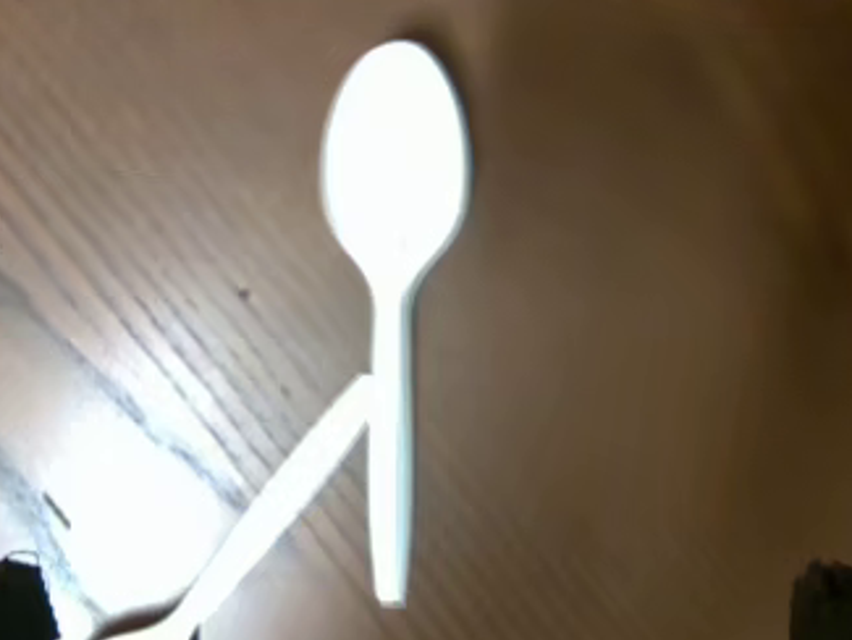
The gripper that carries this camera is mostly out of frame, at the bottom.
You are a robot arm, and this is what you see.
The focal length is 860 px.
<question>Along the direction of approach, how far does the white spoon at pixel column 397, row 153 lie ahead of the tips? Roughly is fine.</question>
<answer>~6 in</answer>
